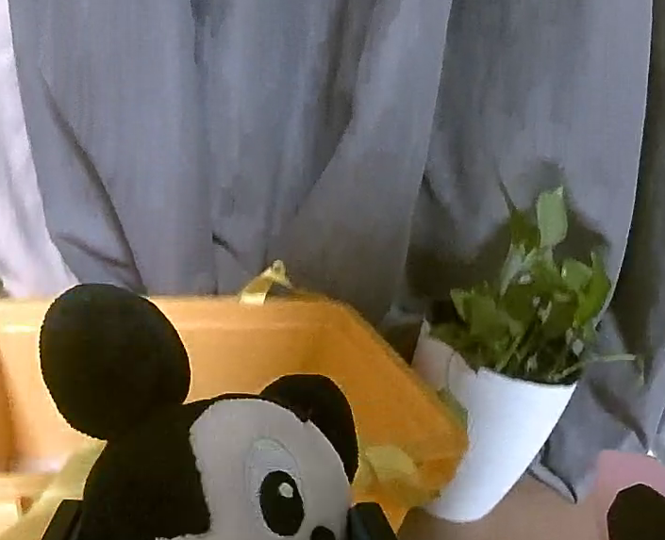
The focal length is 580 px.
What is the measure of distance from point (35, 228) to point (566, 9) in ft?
1.60

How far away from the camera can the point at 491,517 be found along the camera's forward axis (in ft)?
1.56

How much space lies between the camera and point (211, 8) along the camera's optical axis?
38.1 centimetres

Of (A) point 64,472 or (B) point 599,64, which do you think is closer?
(A) point 64,472

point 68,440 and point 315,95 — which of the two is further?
point 315,95

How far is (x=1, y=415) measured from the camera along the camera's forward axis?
327mm

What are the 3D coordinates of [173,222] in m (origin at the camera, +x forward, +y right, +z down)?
(0.442, -0.123, -0.039)

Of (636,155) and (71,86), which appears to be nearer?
(71,86)

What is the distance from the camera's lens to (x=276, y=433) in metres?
0.10

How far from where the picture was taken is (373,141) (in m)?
0.42

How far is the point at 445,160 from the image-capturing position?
1.764 ft

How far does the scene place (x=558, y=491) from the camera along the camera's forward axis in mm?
531

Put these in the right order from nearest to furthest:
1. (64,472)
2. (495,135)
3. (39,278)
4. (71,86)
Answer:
1. (64,472)
2. (71,86)
3. (39,278)
4. (495,135)

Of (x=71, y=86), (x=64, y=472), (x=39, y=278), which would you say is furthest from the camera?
(x=39, y=278)

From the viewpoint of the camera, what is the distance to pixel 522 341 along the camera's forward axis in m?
0.44

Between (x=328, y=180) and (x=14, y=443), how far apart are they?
30.8 centimetres

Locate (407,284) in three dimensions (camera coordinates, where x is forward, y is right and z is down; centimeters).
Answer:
(60.5, 7.9, 1.3)

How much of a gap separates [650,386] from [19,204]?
1.902ft

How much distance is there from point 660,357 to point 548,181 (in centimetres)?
18.7

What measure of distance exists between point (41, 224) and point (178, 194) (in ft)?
0.47

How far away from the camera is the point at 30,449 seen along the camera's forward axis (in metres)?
0.38

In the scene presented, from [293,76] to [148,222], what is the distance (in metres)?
0.16

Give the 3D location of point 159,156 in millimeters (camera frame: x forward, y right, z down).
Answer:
(409, -123, -86)
